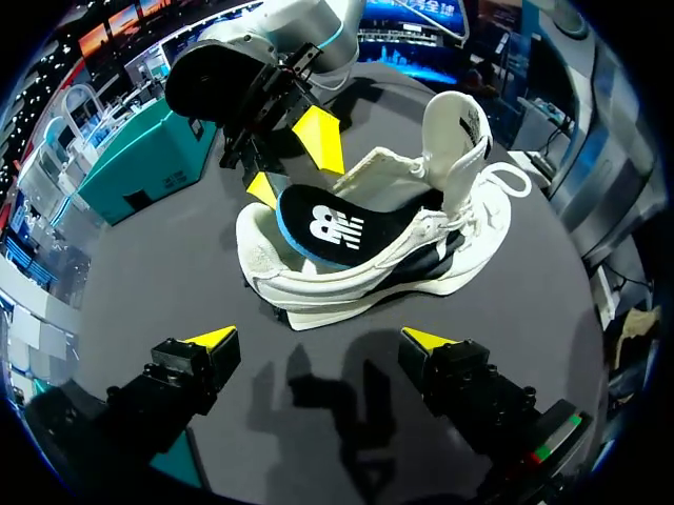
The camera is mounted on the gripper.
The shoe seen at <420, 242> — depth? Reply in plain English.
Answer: The camera is 13 cm from the shoe seen at <420, 242>.
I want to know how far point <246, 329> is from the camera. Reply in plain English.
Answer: Maybe 21 cm.
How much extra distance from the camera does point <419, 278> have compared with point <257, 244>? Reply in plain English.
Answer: It's 5 cm deeper.
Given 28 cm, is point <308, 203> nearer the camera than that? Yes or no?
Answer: yes
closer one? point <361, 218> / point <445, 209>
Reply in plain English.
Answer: point <445, 209>
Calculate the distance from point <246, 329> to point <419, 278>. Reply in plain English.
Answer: I'd say 18 cm.
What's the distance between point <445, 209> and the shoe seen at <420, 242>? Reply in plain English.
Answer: I'd say 3 cm.
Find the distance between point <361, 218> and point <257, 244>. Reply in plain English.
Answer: Around 9 cm, point to point.
